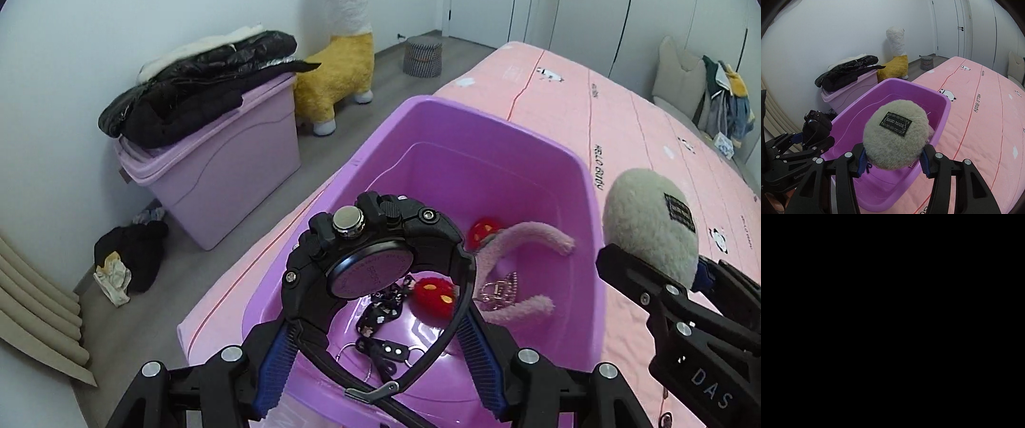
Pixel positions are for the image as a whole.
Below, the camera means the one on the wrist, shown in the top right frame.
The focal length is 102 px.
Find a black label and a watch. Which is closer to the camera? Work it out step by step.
Black label: at (895, 124), depth ≈ 9.4 cm
Watch: at (816, 126), depth ≈ 12.3 cm
Comparison: 9.4 < 12.3
Closer: black label
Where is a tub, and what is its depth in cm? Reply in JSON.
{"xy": [944, 105], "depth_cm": 27.3}
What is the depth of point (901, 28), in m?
1.12
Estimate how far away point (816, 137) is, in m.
0.12
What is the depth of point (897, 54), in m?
1.42
